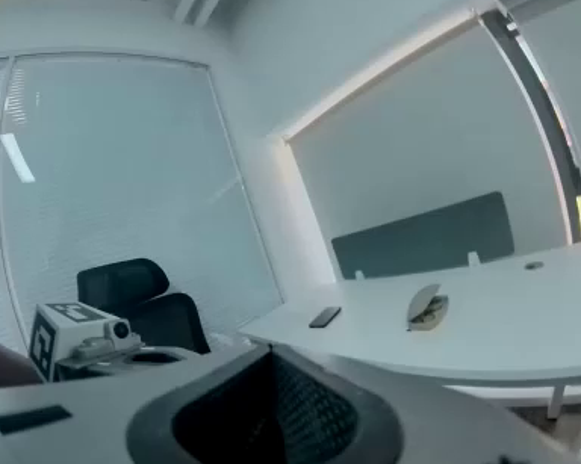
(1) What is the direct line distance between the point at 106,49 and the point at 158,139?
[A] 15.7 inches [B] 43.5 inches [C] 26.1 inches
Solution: C
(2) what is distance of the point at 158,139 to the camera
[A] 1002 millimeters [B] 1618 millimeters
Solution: A
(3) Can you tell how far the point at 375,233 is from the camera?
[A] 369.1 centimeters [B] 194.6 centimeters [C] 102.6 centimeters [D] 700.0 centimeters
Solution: C
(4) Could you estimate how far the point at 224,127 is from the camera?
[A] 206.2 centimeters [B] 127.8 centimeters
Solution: B
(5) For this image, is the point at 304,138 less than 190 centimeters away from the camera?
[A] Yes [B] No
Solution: A
